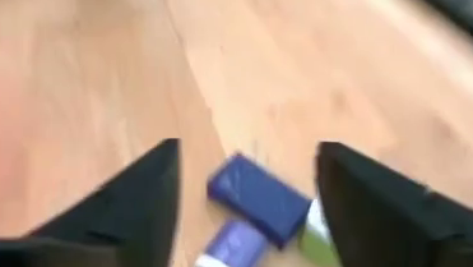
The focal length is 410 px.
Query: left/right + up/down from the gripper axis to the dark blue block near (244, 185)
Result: right 0.013 meters, then down 0.097 meters
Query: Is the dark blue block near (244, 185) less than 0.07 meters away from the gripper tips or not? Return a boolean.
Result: false
